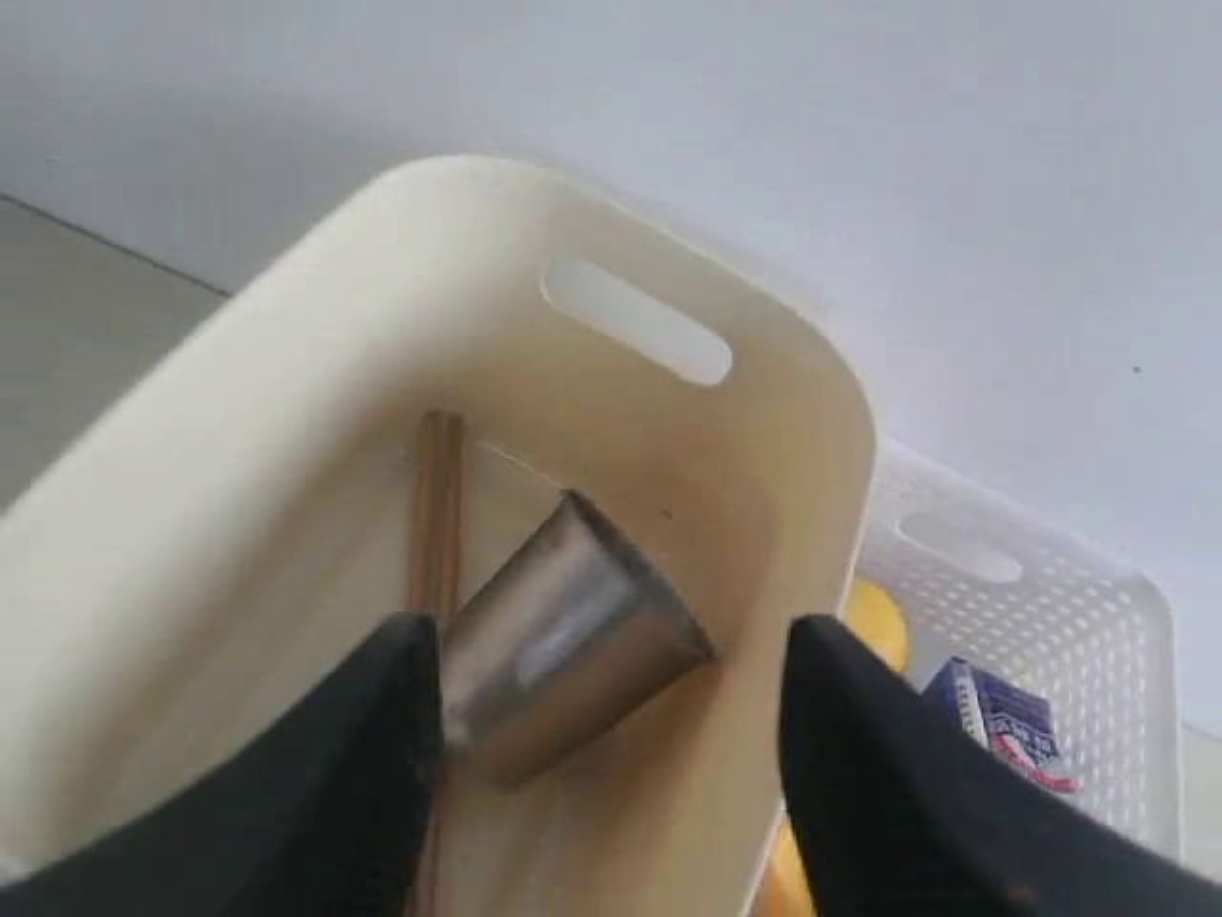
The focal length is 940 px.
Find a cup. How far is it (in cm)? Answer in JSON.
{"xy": [564, 633], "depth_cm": 29.3}
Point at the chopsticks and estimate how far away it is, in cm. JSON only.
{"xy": [436, 518], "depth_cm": 39.0}
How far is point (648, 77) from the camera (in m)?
0.291
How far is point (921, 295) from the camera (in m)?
0.320
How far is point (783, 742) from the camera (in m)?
0.117
